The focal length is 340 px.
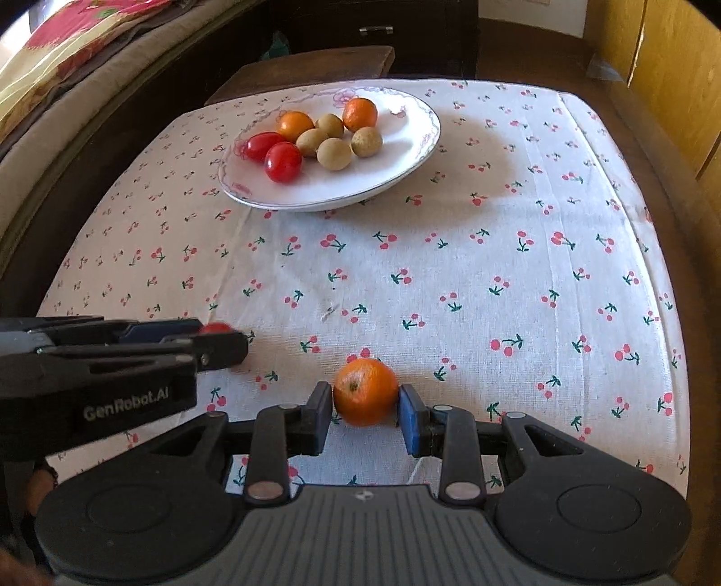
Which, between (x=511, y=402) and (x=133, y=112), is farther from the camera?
(x=133, y=112)

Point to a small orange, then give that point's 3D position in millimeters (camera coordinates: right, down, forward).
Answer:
(366, 392), at (1, 33, 136)

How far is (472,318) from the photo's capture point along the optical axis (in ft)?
0.611

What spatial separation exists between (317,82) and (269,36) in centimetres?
56.9

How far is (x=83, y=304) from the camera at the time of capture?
24.0cm

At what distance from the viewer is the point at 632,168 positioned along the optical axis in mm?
566

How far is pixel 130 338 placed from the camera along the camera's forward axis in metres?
0.147

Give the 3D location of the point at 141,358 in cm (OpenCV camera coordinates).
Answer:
(-8.2, 1.7, 10.3)

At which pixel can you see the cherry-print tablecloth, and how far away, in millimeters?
(451, 271), 203 millimeters

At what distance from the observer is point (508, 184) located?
0.230 m

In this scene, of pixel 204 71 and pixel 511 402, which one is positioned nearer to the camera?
pixel 511 402

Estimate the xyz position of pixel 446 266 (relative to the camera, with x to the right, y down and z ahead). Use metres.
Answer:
(0.052, -0.030, 0.205)

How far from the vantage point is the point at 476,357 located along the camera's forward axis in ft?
0.576

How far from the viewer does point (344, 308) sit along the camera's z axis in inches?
7.99

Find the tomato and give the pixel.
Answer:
[215, 328]

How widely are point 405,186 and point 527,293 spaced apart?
12.1cm

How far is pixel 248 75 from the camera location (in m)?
0.429

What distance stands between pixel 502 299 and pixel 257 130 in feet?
0.868

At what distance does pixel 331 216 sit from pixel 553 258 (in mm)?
159

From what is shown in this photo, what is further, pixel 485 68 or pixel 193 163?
pixel 485 68
